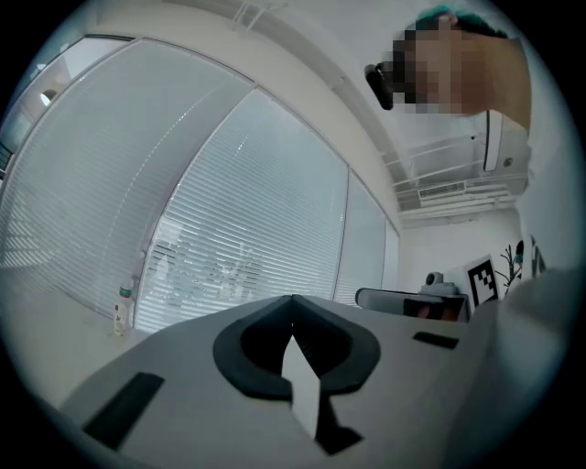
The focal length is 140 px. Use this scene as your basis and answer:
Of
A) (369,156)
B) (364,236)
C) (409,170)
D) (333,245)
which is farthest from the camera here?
(409,170)

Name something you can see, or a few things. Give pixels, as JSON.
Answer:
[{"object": "bottle", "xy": [122, 308]}]

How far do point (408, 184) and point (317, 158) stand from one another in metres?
2.642

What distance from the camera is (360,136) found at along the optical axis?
63.19 inches

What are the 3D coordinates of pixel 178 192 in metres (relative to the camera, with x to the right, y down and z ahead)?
(-0.455, -0.160, 0.443)

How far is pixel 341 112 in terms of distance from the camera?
1.362m

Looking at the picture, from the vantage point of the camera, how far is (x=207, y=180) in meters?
0.519

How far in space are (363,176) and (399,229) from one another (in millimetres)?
1758

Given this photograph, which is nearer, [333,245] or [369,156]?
[333,245]

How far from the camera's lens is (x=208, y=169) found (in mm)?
520

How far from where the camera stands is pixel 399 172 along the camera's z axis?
2.263 m

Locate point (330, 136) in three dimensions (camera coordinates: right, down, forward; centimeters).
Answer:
(34.4, -89.4, 110.9)

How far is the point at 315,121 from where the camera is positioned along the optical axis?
3.294ft

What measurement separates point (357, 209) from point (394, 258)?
1527 mm

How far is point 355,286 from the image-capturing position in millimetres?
1144

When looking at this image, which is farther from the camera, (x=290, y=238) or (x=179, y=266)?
(x=290, y=238)

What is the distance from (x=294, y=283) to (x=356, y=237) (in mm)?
776

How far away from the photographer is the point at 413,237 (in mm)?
2406
